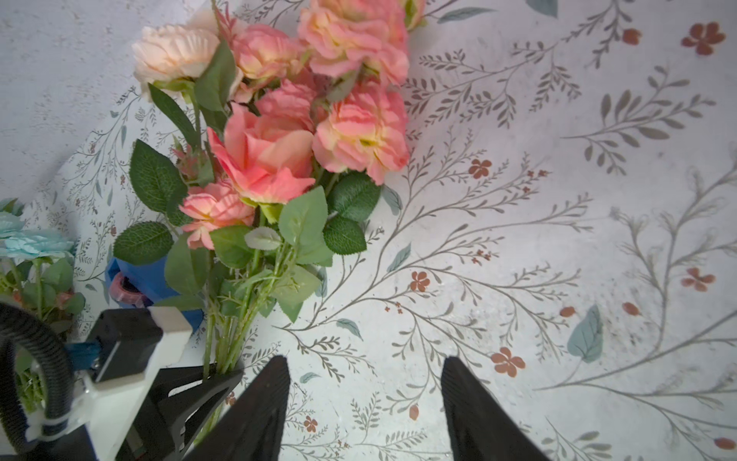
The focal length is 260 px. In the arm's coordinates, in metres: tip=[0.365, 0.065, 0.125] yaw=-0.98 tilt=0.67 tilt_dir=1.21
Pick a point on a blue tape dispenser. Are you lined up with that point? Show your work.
Blue tape dispenser: at (156, 279)
Where the gripper would land if lowered straight down: (429, 307)
Offset right in the image ≈ -0.294 m
Offset up in the image ≈ 0.006 m
Image right, in the arm's axes = (cos(yaw), sin(yaw)) = (cos(-0.98), sin(-0.98)) = (0.557, -0.830)
Image up, in the arm's axes = (-sin(yaw), cos(yaw)) = (0.830, 0.557)
Move = offset right × image right + offset up × image up = -0.294 × (0.557, -0.830) + 0.006 × (0.830, 0.557) = (-0.159, 0.247) m
New position = tip + move = (0.365, 0.065) + (-0.159, 0.247) = (0.206, 0.312) m
Length of the move = √((-0.159)² + 0.247²) = 0.294 m
Lined up (within 0.02 m)? 0.294 ≥ 0.02, so no
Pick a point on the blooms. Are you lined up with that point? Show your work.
Blooms: at (267, 156)
Where the gripper would land if lowered straight down: (429, 307)
Offset right in the image ≈ -0.083 m
Offset up in the image ≈ 0.095 m
Image right, in the arm's axes = (cos(yaw), sin(yaw)) = (cos(-0.98), sin(-0.98)) = (0.557, -0.830)
Image up, in the arm's axes = (-sin(yaw), cos(yaw)) = (0.830, 0.557)
Move = offset right × image right + offset up × image up = -0.083 × (0.557, -0.830) + 0.095 × (0.830, 0.557) = (0.033, 0.122) m
New position = tip + move = (0.365, 0.065) + (0.033, 0.122) = (0.398, 0.187) m
Length of the move = √(0.033² + 0.122²) = 0.126 m
Lined up (within 0.02 m)? 0.126 ≥ 0.02, so no
